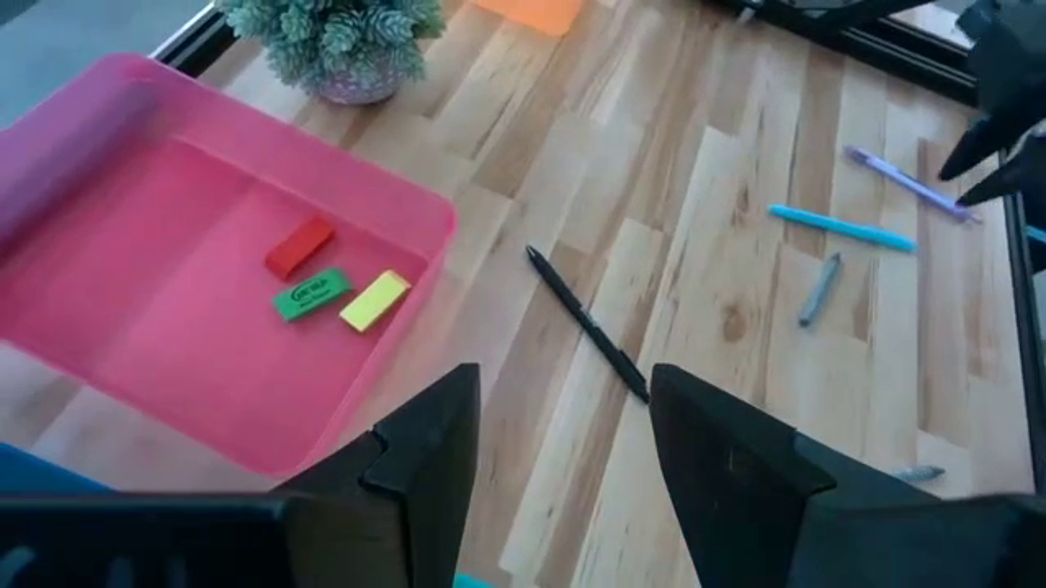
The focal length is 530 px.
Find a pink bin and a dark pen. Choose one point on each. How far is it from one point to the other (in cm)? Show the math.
Pink bin: at (160, 182), depth ≈ 37.6 cm
Dark pen: at (615, 356), depth ≈ 37.6 cm
Offset across the image ≈ 34.8 cm
Depth offset = 37.6 - 37.6 = 0.0 cm
Straight-line distance = √(offset across the image² + depth offset²) = √(34.8² + 0.0²) = 34.8 cm
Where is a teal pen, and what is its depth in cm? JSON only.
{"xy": [870, 234], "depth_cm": 47.7}
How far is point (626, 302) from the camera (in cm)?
40.5
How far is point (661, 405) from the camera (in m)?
0.101
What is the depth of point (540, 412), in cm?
35.5
